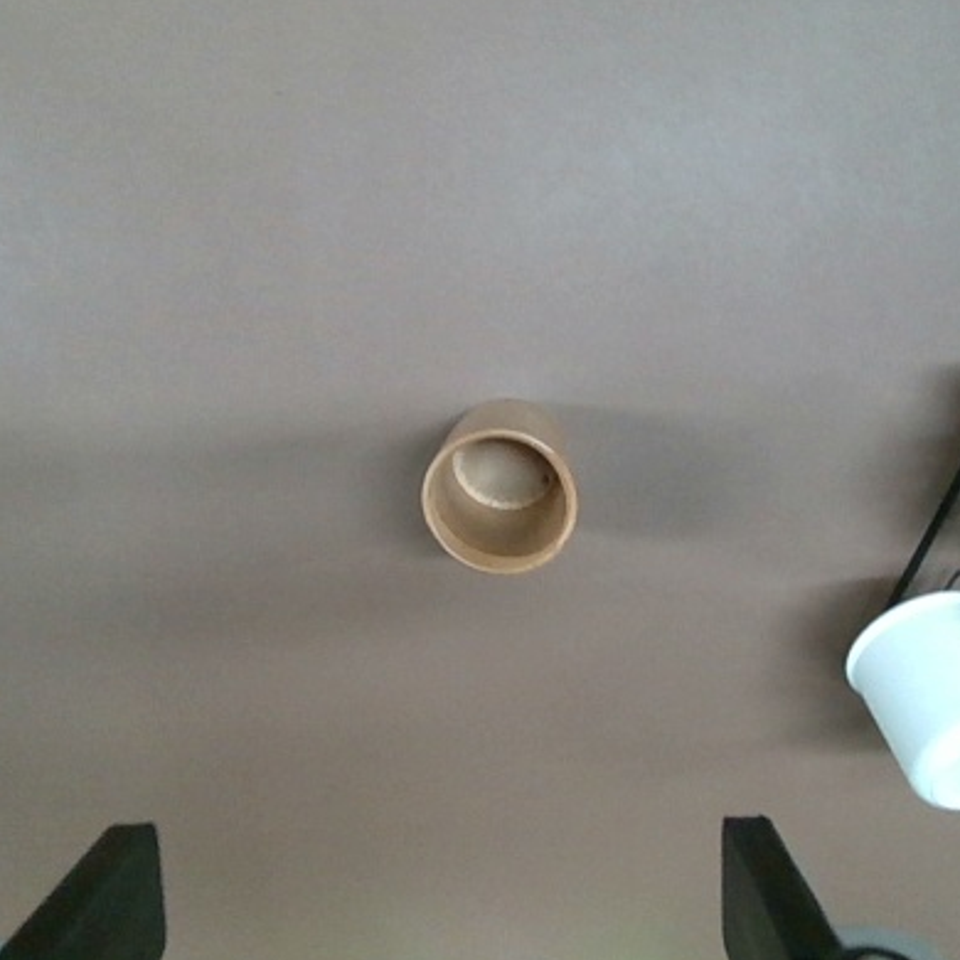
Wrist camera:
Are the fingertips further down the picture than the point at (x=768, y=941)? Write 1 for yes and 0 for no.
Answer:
0
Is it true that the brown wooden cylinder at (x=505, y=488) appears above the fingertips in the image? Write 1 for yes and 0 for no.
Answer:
1
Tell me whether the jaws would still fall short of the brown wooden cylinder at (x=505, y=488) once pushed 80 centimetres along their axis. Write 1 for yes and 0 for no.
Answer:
0
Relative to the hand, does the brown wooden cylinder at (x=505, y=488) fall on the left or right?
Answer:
Right
